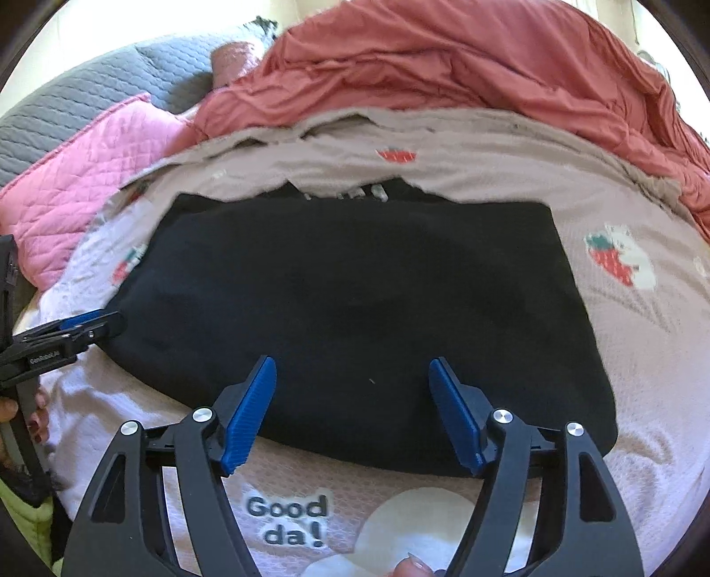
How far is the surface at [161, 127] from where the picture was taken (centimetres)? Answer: Roughly 53.7 centimetres.
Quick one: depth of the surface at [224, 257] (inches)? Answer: Roughly 8.1 inches.
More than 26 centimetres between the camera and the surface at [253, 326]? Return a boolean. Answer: False
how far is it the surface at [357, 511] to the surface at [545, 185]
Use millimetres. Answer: Roughly 368 millimetres.
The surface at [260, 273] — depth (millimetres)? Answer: Roughly 188 millimetres.
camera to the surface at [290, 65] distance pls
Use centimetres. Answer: Roughly 43.8 centimetres.
